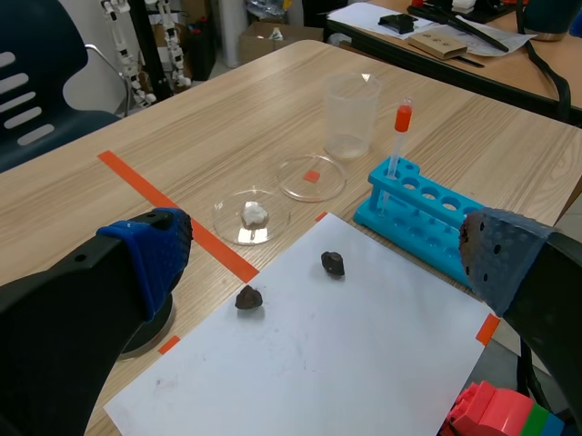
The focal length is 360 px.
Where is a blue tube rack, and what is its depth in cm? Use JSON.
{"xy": [425, 229], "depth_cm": 39.1}
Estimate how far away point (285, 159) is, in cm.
50.8
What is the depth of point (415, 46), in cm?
84.2
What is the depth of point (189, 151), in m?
0.522
